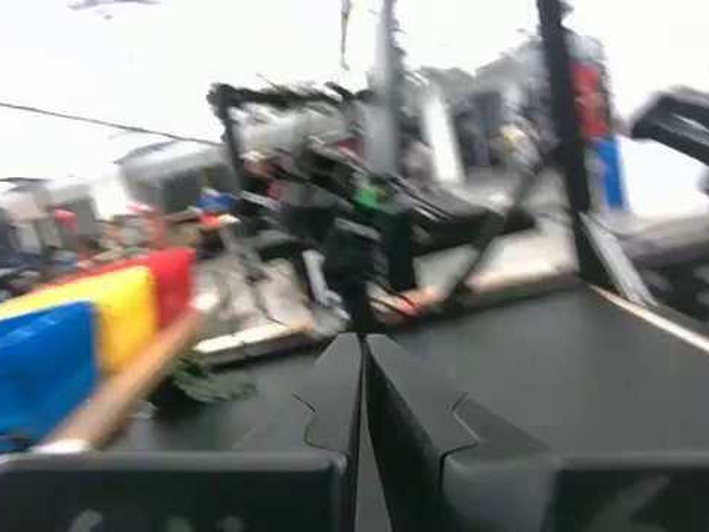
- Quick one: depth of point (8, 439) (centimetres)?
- approx. 28.0 cm
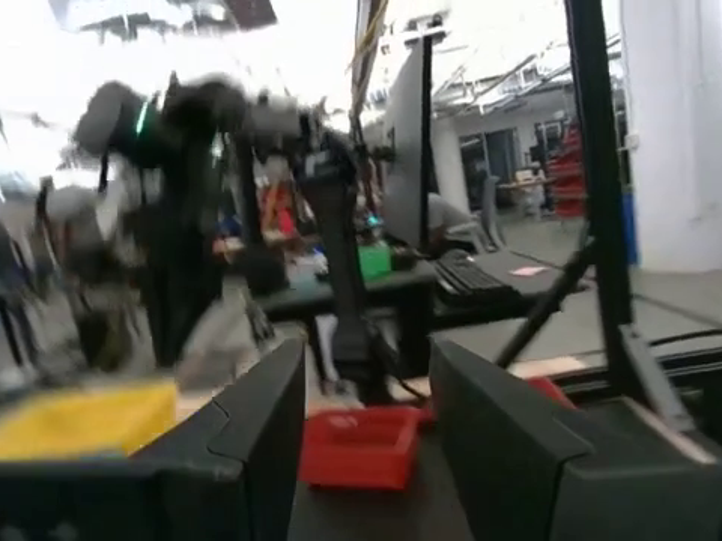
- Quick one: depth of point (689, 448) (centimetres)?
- approx. 59.4 cm
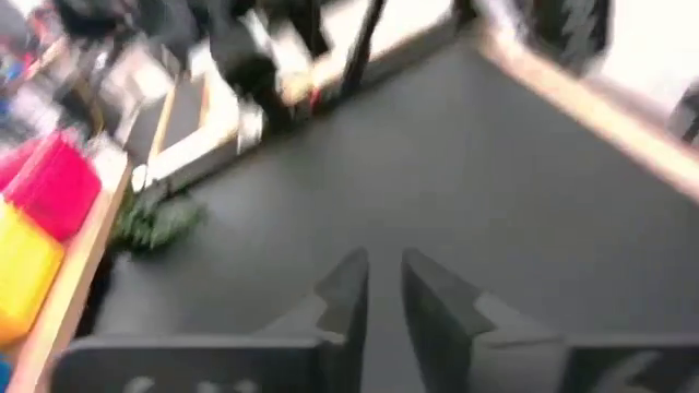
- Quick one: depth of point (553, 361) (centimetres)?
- approx. 3.7 cm
